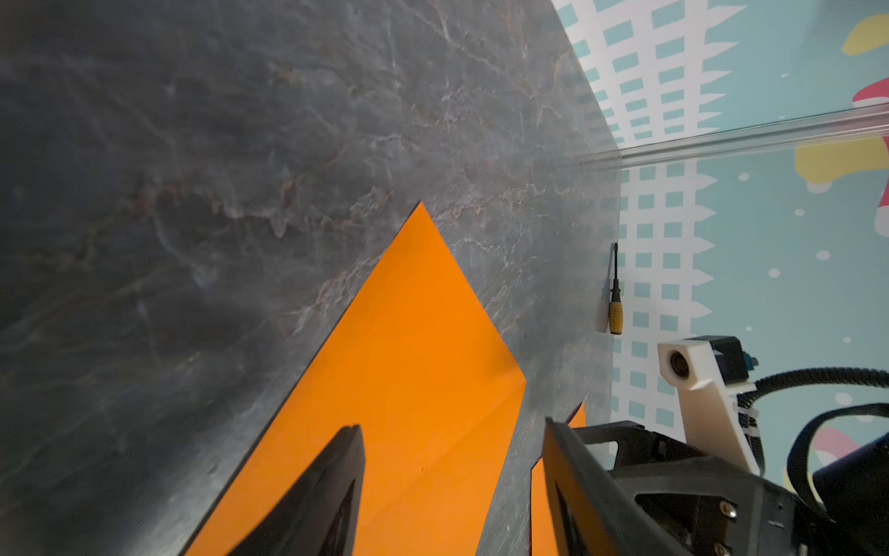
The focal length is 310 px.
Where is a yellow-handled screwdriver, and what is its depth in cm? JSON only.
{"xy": [616, 309], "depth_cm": 57.1}
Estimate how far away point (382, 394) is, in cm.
14.3
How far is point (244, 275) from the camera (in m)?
0.096
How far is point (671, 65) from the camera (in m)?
0.433
